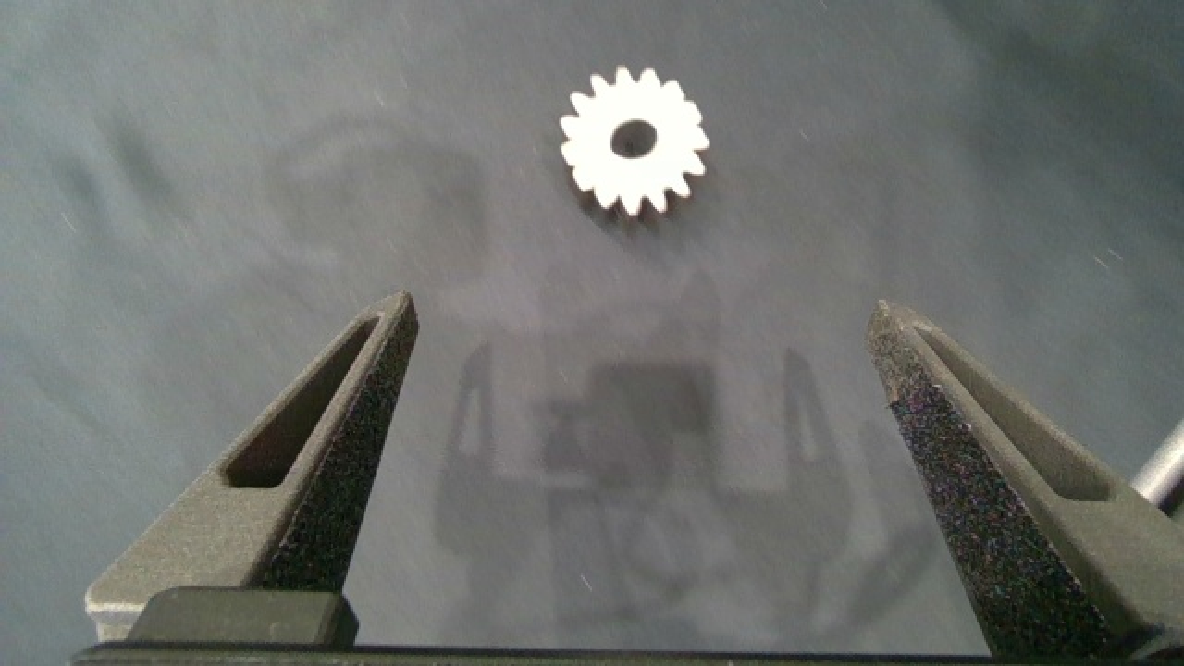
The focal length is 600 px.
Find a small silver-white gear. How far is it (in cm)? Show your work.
Position in the image: (635, 141)
Edge pixels: (567, 141), (707, 141)
Size in the image = 707 - 567 = 140 px
True size ≈ 4.2 cm
Distance = focal length × true size / size in the image = 600 × 4.2 / 140 = 18.0 cm
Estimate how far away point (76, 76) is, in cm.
20.4
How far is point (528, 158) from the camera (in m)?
0.203
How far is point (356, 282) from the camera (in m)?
0.198
